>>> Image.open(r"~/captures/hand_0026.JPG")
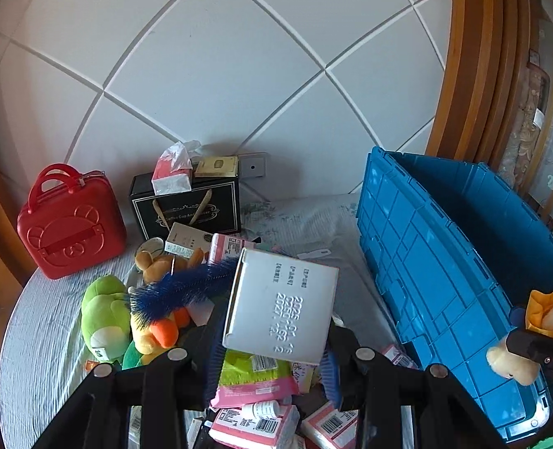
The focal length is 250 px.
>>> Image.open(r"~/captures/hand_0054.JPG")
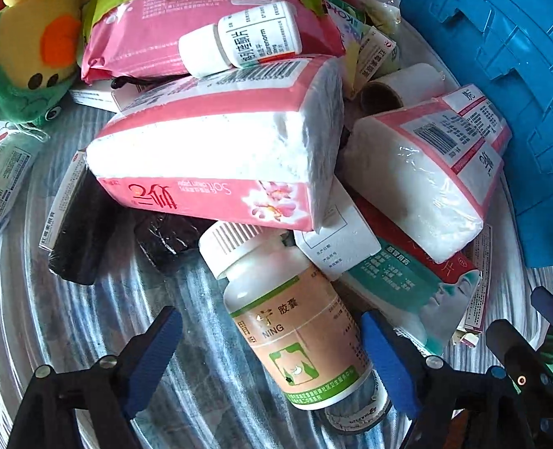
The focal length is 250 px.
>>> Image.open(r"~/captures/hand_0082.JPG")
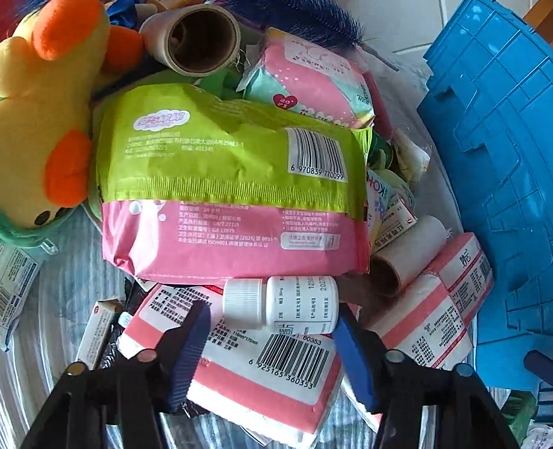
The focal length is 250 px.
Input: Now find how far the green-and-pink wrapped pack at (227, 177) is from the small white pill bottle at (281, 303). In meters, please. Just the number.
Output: 0.059
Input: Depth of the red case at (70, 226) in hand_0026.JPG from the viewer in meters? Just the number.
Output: 0.480
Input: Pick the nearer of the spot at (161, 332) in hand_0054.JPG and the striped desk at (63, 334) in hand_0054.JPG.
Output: spot at (161, 332) in hand_0054.JPG
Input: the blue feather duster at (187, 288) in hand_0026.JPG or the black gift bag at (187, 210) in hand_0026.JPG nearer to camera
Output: blue feather duster
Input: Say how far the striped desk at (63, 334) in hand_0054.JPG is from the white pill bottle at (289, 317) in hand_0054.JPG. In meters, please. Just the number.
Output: 0.161
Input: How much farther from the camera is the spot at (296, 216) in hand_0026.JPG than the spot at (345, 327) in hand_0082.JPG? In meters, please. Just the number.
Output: 0.706
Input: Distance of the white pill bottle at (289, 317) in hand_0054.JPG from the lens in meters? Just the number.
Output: 0.101
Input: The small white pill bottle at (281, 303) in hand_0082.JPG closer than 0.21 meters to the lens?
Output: Yes
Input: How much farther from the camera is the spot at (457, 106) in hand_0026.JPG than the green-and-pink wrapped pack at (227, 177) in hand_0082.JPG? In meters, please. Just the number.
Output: 0.532
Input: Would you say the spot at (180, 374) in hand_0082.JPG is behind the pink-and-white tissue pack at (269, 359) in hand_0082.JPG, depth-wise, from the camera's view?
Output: No
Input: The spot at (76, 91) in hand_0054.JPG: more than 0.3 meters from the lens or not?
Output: No
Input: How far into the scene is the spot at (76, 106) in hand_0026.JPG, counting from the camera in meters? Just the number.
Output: 0.466
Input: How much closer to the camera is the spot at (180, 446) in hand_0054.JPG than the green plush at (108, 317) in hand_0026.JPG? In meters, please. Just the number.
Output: 0.230
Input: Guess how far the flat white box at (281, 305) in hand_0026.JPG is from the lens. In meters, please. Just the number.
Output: 0.081
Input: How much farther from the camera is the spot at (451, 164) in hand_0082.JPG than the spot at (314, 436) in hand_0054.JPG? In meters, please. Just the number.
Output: 0.199
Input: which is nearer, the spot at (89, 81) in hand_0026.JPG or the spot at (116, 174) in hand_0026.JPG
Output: spot at (89, 81) in hand_0026.JPG
